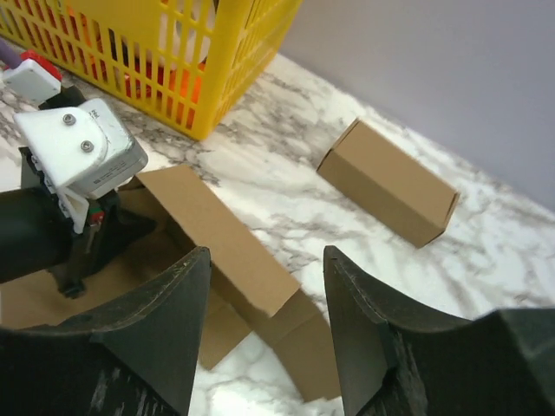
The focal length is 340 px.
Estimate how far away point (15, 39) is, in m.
0.426
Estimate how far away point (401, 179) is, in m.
0.458
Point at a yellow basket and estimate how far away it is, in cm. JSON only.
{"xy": [211, 47], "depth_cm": 31.9}
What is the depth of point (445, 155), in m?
0.617
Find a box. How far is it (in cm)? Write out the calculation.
Location: (375, 173)
Edge pixels: (334, 144), (446, 226)
Span in pixels = √((446 - 334)² + (226 - 144)²) = 139 px
Physical span ≈ 18.0 cm
Distance = focal length × physical span / span in pixels = 340 × 18.0 / 139 = 44.0 cm
